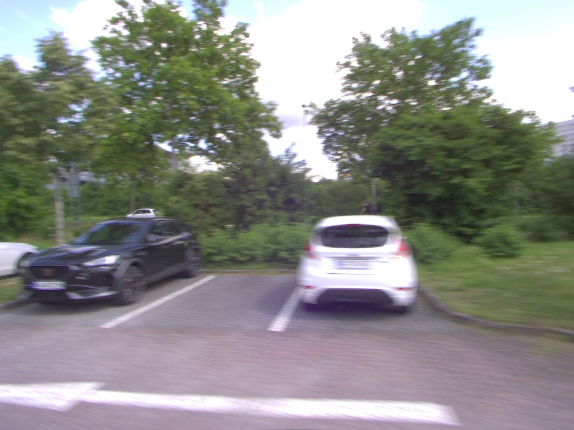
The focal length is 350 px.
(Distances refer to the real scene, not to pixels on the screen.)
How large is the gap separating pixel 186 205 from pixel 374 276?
11.6m

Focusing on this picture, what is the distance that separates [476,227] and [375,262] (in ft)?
33.6

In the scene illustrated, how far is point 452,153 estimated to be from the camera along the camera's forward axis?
41.7ft

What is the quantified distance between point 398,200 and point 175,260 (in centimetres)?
879

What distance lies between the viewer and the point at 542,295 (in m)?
5.17

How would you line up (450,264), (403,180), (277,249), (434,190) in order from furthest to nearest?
(403,180), (434,190), (277,249), (450,264)

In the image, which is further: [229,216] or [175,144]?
[175,144]

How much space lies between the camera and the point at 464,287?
6125mm

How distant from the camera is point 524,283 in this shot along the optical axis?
5.79 m

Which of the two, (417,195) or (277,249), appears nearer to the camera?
(277,249)

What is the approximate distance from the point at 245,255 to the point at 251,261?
288 mm

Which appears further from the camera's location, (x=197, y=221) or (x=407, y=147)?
(x=197, y=221)

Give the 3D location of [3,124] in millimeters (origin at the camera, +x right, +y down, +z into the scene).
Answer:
(-6003, -1834, 7630)

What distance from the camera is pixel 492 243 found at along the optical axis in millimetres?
9192

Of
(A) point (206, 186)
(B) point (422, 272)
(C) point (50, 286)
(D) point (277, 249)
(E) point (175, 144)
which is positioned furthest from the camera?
(E) point (175, 144)

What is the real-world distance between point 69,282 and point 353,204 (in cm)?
1041

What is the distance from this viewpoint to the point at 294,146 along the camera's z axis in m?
15.9

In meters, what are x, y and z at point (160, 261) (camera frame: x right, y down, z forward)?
(-2.60, 0.92, 7.29)

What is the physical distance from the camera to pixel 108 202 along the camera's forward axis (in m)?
59.8

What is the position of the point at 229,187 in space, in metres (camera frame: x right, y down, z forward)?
(-2.52, -1.17, 15.52)

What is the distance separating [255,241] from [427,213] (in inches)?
274

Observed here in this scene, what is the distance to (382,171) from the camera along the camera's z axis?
47.0ft

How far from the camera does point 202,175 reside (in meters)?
15.2
